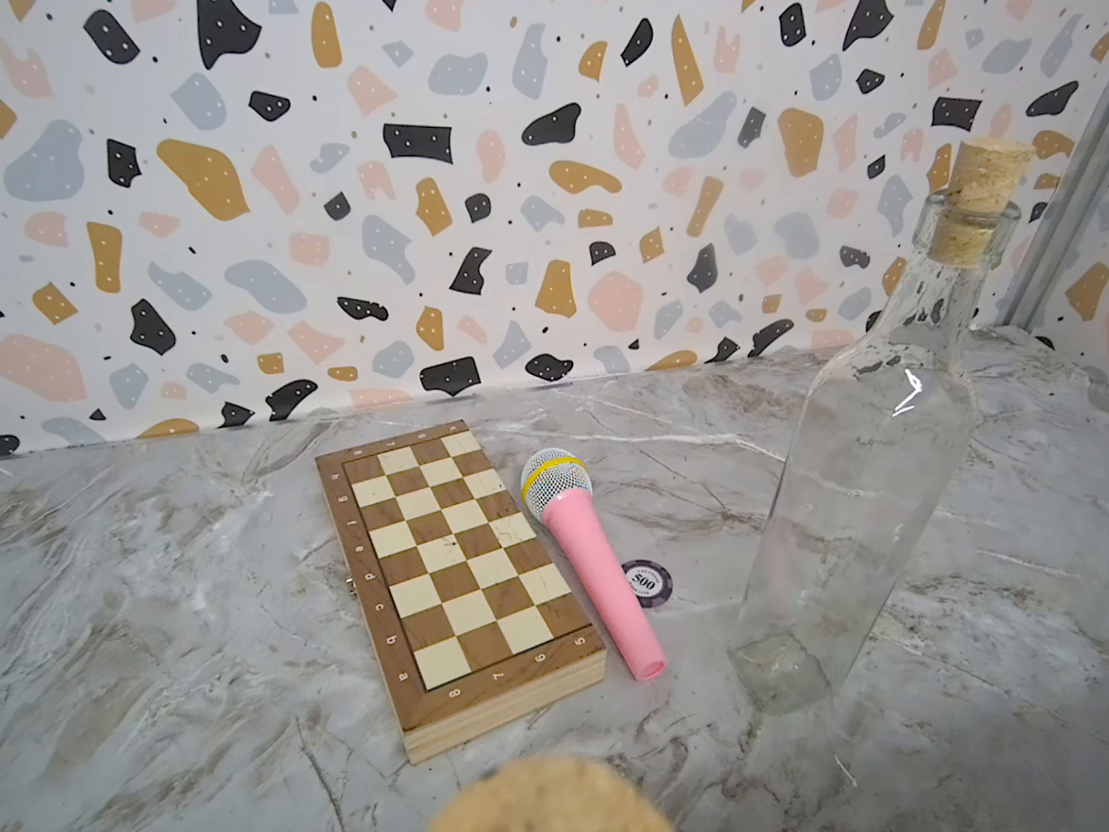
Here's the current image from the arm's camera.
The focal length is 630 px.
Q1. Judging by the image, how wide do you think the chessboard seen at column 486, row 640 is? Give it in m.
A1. 0.119 m

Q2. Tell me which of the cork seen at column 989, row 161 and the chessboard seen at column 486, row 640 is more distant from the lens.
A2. The chessboard

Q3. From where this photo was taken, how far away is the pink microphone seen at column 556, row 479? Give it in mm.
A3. 440 mm

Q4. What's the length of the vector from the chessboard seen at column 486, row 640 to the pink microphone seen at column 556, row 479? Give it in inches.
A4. 4.9 in

